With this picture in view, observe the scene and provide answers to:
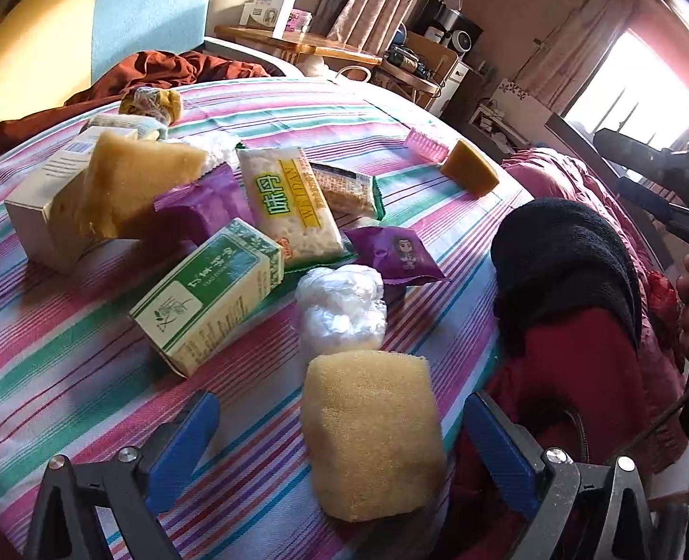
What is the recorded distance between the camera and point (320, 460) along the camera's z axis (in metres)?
0.092

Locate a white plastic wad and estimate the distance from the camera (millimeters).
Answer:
(340, 306), 129 millimeters

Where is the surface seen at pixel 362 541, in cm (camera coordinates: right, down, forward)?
(0.9, 12.0, 9.5)

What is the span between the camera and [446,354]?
0.180m

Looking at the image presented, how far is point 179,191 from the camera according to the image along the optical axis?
0.441 feet

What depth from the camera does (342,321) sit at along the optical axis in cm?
12.4

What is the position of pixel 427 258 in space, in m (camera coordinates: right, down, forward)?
(0.054, -0.015, 0.187)

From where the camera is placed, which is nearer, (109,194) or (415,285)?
(109,194)

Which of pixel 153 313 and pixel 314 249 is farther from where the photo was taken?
pixel 314 249

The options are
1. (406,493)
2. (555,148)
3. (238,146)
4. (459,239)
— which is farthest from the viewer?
(555,148)

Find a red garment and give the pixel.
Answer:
(581, 377)

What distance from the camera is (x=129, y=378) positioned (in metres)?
0.105

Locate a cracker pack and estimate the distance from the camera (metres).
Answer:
[290, 206], 0.178 metres

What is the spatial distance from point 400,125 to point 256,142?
299mm

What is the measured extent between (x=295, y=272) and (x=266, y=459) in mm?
109

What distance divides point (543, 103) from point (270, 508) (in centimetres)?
301.1

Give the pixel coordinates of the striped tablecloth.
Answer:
(57, 363)

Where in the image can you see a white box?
(38, 210)

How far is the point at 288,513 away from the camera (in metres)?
0.095

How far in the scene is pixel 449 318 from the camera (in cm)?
20.2

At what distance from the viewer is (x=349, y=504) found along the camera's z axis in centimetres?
7.8

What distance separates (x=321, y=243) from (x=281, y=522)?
0.153 m

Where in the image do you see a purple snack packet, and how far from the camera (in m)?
(393, 256), 0.180 m
